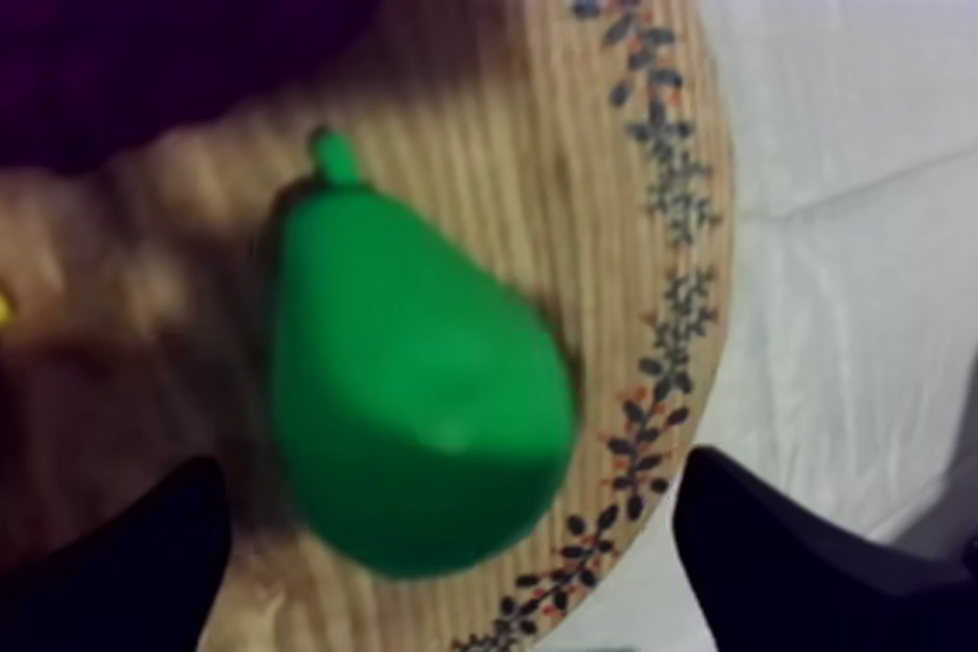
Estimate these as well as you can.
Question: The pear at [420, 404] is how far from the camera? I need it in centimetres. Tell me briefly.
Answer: 12.3 cm, roughly.

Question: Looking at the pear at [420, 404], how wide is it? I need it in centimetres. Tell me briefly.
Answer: Approximately 7.4 cm.

